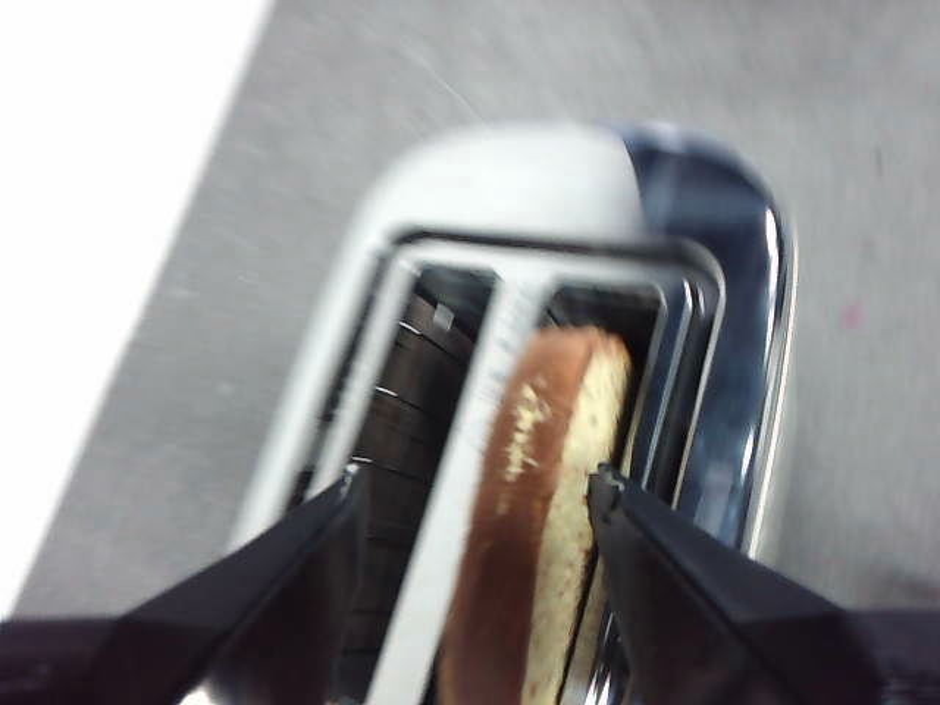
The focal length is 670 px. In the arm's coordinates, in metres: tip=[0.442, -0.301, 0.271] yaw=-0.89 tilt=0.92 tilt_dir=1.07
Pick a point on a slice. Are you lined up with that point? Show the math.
Slice: at (536, 500)
Spot straight below the gripper: (527, 512)
Error right in the image: about 0.002 m
Error up in the image: about 0.004 m
Image right, in the arm's axes = (cos(yaw), sin(yaw)) = (cos(-0.89), sin(-0.89)) = (0.629, -0.777)
Image up, in the arm's axes = (-sin(yaw), cos(yaw)) = (0.777, 0.629)
Move = error right * image right + error up * image up = 0.002 * (0.629, -0.777) + 0.004 * (0.777, 0.629) = (0.004, 0.001) m
Target = tip + move = (0.442, -0.301) + (0.004, 0.001) = (0.446, -0.300) m
Distance to move = sqrt(0.004^2 + 0.001^2) = 0.004 m
Lined up (within 0.02 m)? 0.004 < 0.02, so yes
